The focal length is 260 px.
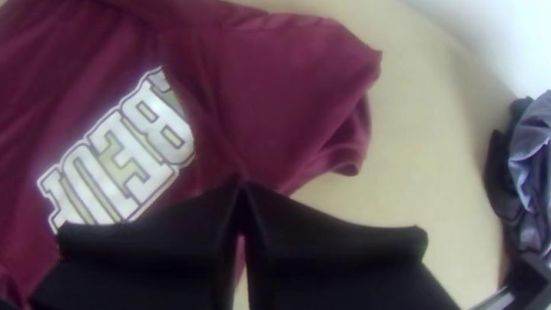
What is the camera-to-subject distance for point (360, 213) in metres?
0.203

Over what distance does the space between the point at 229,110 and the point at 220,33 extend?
0.239ft

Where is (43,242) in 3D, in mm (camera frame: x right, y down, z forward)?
(-191, 85, 150)

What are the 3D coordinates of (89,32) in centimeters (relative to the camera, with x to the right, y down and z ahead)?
(-21.3, -13.6, 22.5)

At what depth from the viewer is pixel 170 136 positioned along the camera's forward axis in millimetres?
203

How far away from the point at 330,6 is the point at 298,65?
0.511ft

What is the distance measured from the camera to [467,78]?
0.283m

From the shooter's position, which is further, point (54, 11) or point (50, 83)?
point (54, 11)

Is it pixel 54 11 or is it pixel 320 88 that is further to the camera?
pixel 54 11

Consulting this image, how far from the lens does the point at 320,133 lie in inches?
7.18

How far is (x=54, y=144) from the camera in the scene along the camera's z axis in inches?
7.13

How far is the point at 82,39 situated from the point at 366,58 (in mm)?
299

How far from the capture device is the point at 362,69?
19.2 cm

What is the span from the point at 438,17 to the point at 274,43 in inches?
16.29

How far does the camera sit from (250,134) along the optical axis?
0.602ft

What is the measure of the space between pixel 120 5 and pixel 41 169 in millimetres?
200

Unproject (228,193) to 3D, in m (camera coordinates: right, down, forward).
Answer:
(-0.015, 0.013, 0.084)

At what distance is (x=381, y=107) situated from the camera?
0.242 metres

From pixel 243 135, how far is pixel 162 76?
0.346 ft

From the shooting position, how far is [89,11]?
233 millimetres

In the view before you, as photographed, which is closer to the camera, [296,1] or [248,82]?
[248,82]
